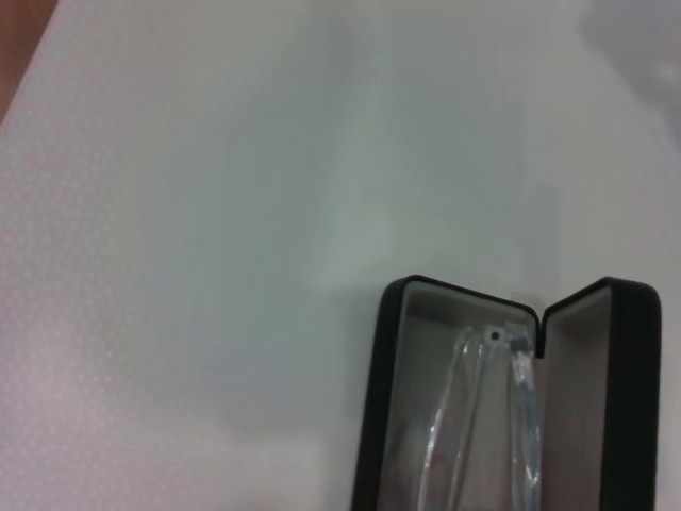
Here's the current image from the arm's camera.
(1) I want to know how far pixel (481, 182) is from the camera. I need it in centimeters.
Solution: 27.0 cm.
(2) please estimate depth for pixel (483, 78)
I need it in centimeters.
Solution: 28.1 cm.
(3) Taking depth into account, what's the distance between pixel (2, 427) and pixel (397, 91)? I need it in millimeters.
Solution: 184 mm.
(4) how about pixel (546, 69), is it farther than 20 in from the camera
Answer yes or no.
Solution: No.
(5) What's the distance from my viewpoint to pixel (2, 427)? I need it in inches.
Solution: 7.6 in.
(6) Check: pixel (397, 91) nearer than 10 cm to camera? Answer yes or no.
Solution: No.
